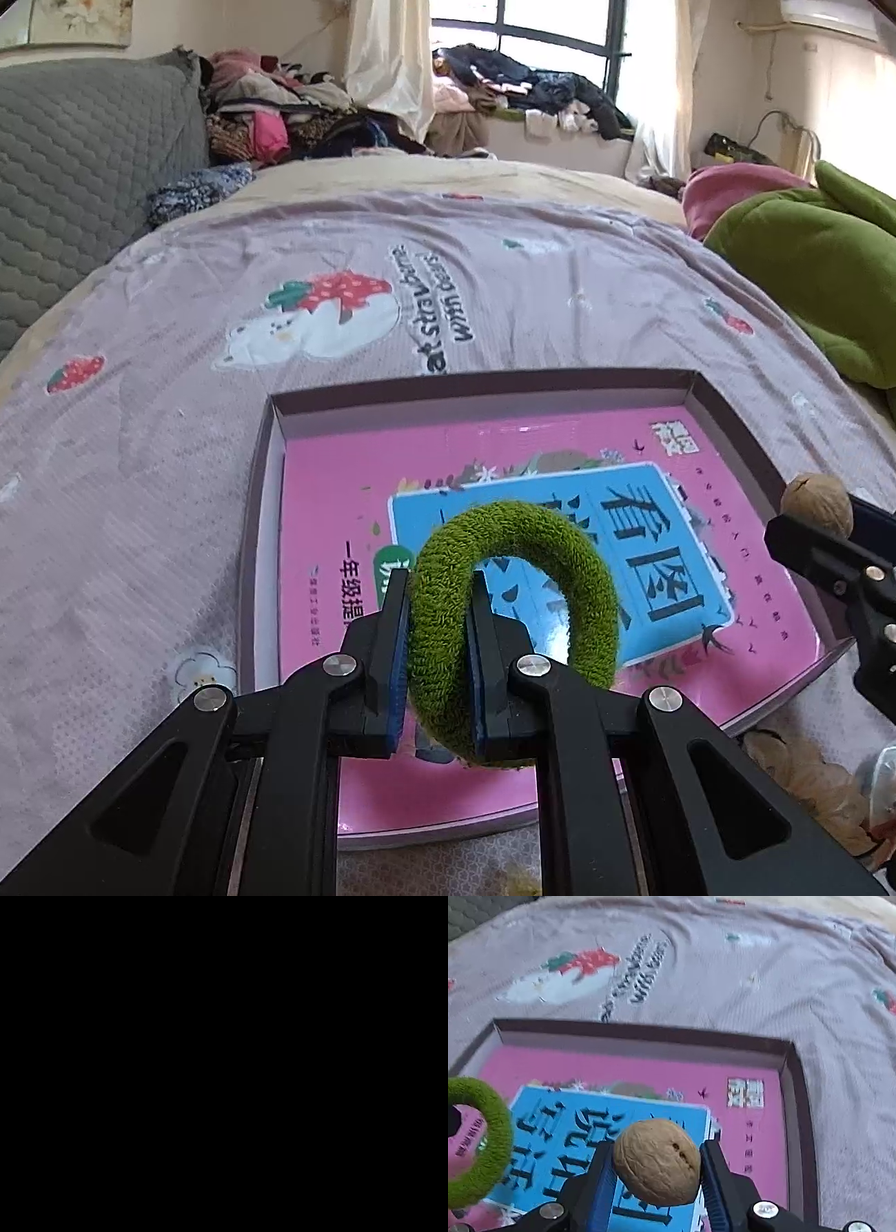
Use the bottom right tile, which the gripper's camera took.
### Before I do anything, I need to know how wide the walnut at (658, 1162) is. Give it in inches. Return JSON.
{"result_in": 1.2}

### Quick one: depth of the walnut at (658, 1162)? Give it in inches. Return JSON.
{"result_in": 4.0}

